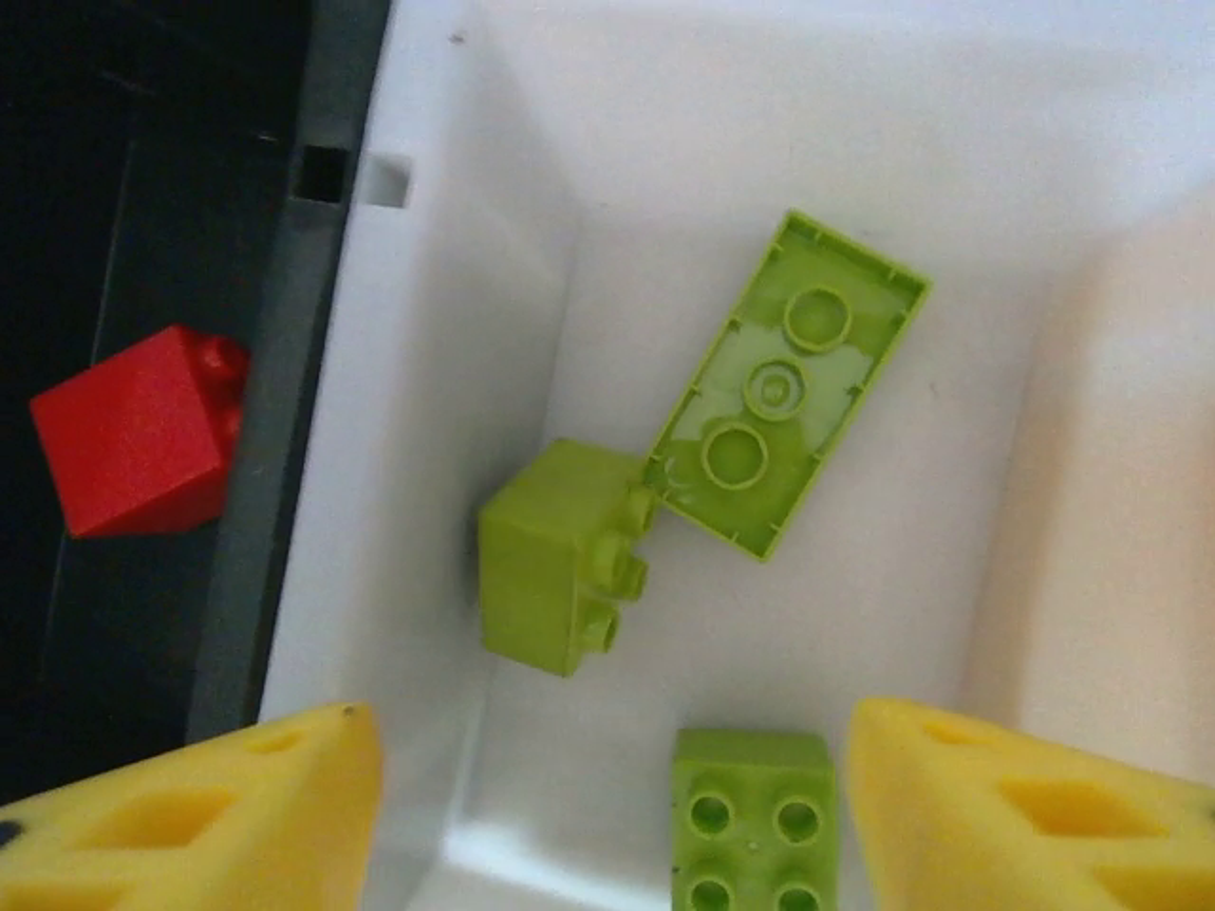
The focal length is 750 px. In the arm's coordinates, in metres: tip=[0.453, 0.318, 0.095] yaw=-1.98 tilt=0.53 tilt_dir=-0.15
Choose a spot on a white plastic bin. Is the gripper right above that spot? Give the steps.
White plastic bin: pixel (439, 380)
Spot straight below the gripper: (658, 631)
Offset right in the picture: about -0.025 m
Offset up in the picture: about 0.048 m
Picture right, in the arm's axes = (cos(yaw), sin(yaw)) = (cos(-1.98), sin(-1.98)) = (-0.398, -0.917)
Picture up, in the arm's axes = (-sin(yaw), cos(yaw)) = (0.917, -0.398)
Move = offset right * picture right + offset up * picture up = -0.025 * (-0.398, -0.917) + 0.048 * (0.917, -0.398) = (0.054, 0.004) m
Goal = tip + move = (0.453, 0.318) + (0.054, 0.004) = (0.507, 0.322) m
Length of the move = sqrt(0.054^2 + 0.004^2) = 0.054 m
Lined up (within 0.02 m)? 0.054 >= 0.02, so no
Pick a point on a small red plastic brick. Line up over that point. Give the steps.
Small red plastic brick: pixel (139, 433)
Spot straight below the gripper: (658, 631)
Offset right in the picture: about -0.102 m
Offset up in the picture: about 0.045 m
Picture right, in the arm's axes = (cos(yaw), sin(yaw)) = (cos(-1.98), sin(-1.98)) = (-0.398, -0.917)
Picture up, in the arm's axes = (-sin(yaw), cos(yaw)) = (0.917, -0.398)
Move = offset right * picture right + offset up * picture up = -0.102 * (-0.398, -0.917) + 0.045 * (0.917, -0.398) = (0.082, 0.076) m
Goal = tip + move = (0.453, 0.318) + (0.082, 0.076) = (0.535, 0.394) m
Length of the move = sqrt(0.082^2 + 0.076^2) = 0.112 m
Already lined up (within 0.02 m)? 0.112 >= 0.02, so no
